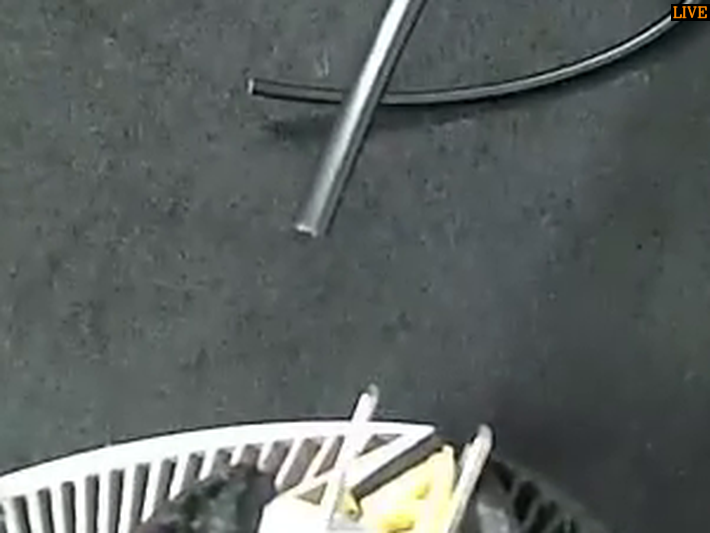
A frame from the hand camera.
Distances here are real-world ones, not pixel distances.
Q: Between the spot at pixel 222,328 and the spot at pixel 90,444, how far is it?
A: 3.9 centimetres
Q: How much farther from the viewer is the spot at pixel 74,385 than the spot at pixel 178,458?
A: 9.3 centimetres
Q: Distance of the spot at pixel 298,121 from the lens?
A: 24.3 centimetres
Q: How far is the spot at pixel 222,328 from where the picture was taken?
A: 24.0 centimetres
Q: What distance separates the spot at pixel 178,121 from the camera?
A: 24.8 centimetres
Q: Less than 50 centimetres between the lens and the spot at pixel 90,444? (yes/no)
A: Yes
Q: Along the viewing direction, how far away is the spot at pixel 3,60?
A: 25.6 centimetres
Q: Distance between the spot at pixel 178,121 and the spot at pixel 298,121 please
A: 2.7 centimetres
